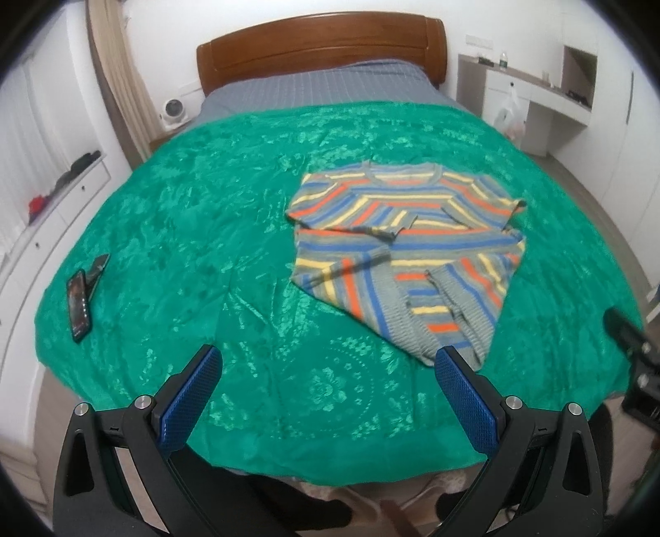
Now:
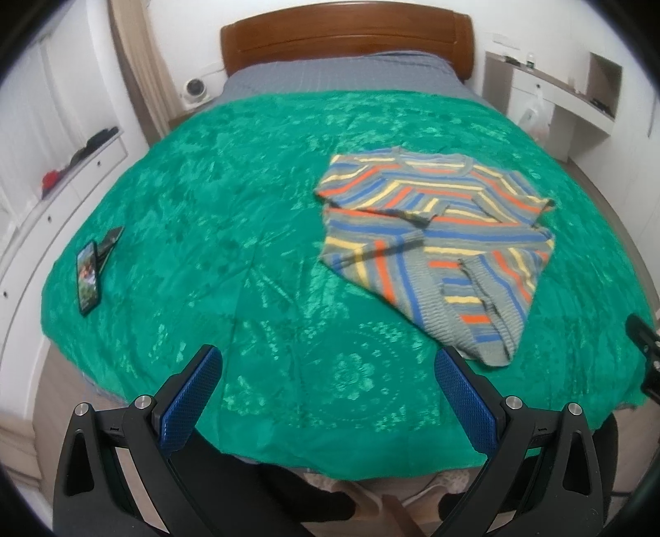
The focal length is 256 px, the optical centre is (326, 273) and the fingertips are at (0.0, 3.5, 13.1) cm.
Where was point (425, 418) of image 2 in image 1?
[399, 425]
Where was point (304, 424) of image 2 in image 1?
[285, 436]
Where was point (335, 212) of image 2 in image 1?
[304, 233]
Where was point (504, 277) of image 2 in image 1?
[473, 284]
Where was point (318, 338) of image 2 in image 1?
[292, 355]
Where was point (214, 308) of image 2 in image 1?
[196, 332]
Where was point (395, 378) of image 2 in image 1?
[367, 389]
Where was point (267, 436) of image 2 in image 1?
[252, 448]
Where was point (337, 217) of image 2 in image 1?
[307, 238]
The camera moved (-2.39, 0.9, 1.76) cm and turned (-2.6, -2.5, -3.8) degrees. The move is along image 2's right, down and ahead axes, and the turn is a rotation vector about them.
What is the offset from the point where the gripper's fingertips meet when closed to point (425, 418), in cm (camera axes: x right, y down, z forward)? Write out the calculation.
Match in image 1: (399, 425)
Lens distortion: too large to triangulate
Estimated depth: about 21.8 cm
Right of the camera: about 10.2 cm
Down from the camera: about 14.9 cm
Offset = (right, down, depth) - fingertips = (10.2, 14.9, 21.8) - (0.0, 3.5, 13.1) = (10.2, 11.4, 8.7) cm
Between the fingers? no
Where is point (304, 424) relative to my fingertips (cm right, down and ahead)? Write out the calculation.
Match in image 1: (285, 436)
Lens distortion: too large to triangulate
Estimated depth: about 23.6 cm
Right of the camera: about -2.3 cm
Down from the camera: about 16.0 cm
Offset = (right, down, depth) - fingertips = (-2.3, 16.0, 23.6) - (0.0, 3.5, 13.1) = (-2.3, 12.5, 10.5) cm
Between the fingers? no
